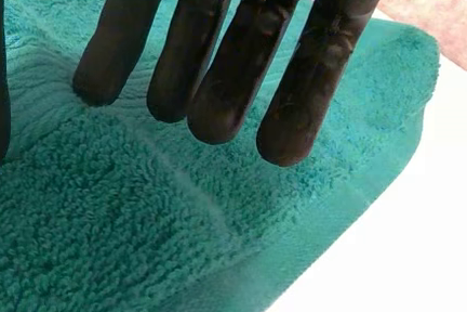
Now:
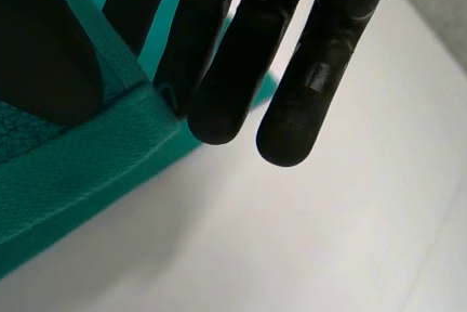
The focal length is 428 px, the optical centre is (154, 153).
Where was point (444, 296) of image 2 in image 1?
out of view
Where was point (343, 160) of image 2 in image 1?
out of view
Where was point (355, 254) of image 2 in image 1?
out of view
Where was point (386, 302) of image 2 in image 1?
out of view
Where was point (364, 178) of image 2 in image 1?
out of view
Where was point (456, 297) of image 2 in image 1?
out of view
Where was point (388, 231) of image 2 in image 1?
out of view
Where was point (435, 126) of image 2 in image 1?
out of view
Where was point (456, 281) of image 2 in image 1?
out of view
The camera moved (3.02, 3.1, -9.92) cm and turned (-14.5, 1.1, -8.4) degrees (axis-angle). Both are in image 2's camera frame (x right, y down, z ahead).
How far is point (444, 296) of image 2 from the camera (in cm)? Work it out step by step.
Match in image 1: out of view, so can't triangulate
Depth by eye ≈ 31.4 cm
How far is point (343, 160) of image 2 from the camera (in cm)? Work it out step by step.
Match in image 1: out of view, so can't triangulate
Depth by eye ≈ 31.4 cm
